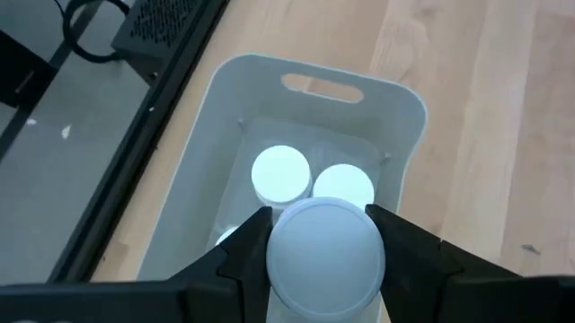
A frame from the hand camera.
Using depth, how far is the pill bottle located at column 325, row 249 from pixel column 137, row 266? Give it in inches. About 8.6 in.
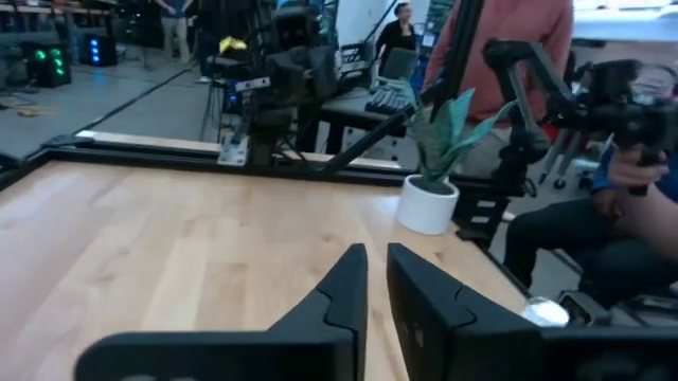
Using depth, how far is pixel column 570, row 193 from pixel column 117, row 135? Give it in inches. About 153.9 in.
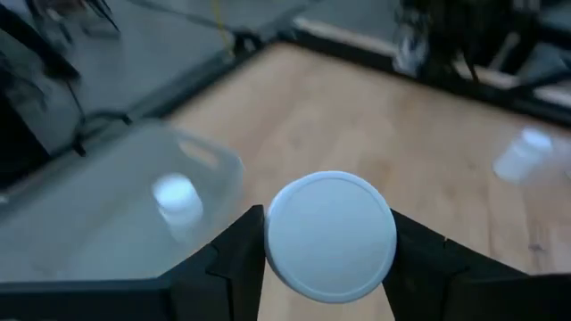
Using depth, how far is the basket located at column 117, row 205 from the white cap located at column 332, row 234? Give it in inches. About 13.5 in.
